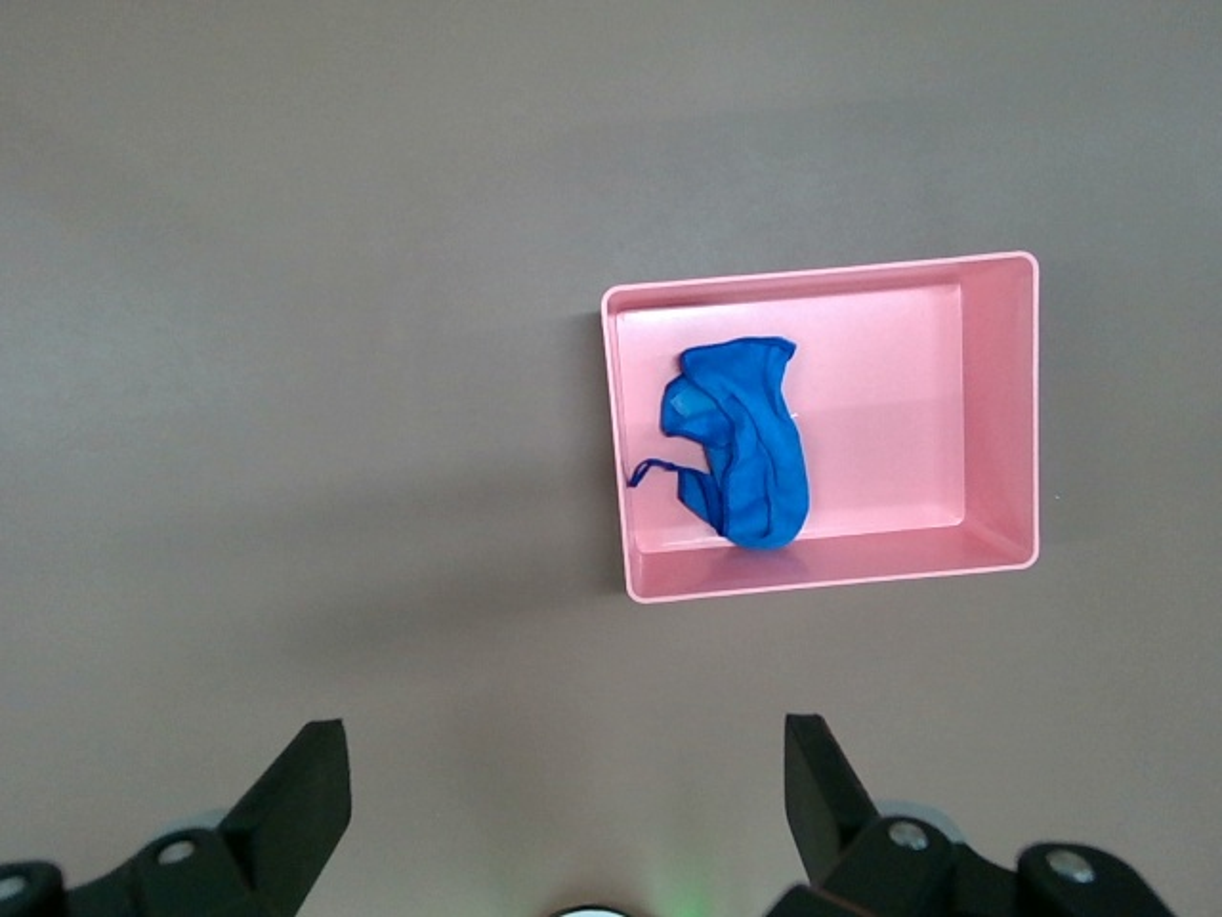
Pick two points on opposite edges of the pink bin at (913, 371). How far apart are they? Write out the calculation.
Real size: about 33.9 cm
Edge pixels: (615, 445), (1035, 410)
Size in the image = sqrt((1035 - 615)^2 + (445 - 410)^2) = 421 px
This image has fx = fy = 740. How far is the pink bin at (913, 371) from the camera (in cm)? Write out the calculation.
Depth = focal length * real size / size in the image = 740 * 33.9 / 421 = 59.6 cm
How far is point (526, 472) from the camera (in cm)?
65.7
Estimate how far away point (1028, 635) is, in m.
0.68
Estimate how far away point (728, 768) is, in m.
0.70
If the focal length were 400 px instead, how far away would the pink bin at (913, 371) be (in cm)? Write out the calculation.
Depth = focal length * real size / size in the image = 400 * 33.9 / 421 = 32.2 cm
